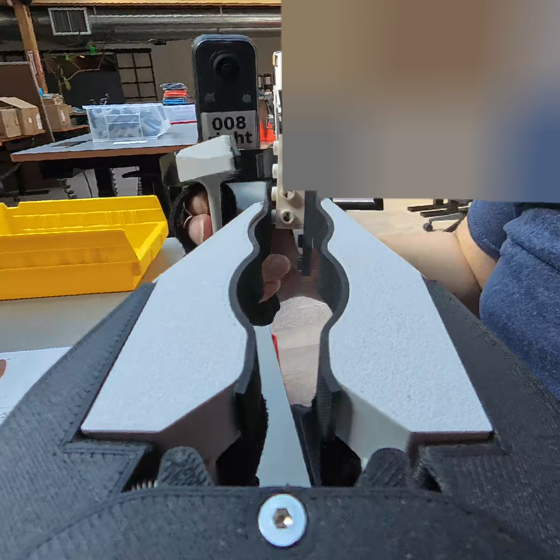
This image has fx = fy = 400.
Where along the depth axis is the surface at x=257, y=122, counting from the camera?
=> 285 millimetres from the camera.
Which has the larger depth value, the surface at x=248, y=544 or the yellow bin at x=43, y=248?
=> My answer is the yellow bin at x=43, y=248.
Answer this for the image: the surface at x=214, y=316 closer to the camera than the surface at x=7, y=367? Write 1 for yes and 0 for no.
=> 1
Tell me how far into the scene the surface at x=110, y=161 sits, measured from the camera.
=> Approximately 1776 millimetres.
